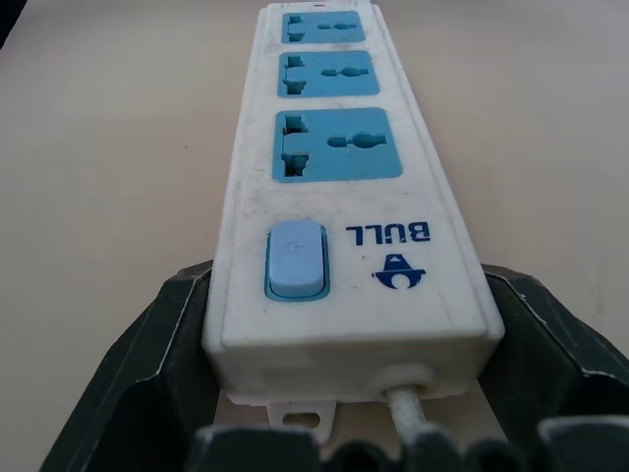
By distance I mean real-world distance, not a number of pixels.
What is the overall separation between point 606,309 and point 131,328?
0.425 ft

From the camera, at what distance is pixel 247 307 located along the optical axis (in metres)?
0.07

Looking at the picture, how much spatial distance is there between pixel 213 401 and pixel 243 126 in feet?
0.24

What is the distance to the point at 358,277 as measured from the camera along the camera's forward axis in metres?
0.07

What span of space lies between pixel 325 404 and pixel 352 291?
0.03 meters

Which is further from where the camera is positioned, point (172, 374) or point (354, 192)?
point (354, 192)

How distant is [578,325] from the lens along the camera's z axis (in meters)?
0.06

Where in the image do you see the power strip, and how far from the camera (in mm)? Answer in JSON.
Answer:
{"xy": [345, 197], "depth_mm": 89}

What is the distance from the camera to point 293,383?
0.07m

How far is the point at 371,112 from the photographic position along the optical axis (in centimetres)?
11.3

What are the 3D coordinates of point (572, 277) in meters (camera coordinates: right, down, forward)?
(0.083, 0.013, 0.121)

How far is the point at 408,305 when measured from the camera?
0.07 m

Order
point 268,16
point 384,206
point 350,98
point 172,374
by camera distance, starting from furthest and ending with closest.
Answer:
point 268,16 → point 350,98 → point 384,206 → point 172,374

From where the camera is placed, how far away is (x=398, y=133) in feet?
0.35

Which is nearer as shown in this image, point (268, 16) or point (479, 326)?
point (479, 326)

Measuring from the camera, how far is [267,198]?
0.09 metres

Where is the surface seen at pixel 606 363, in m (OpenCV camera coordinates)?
(0.045, 0.019, 0.058)
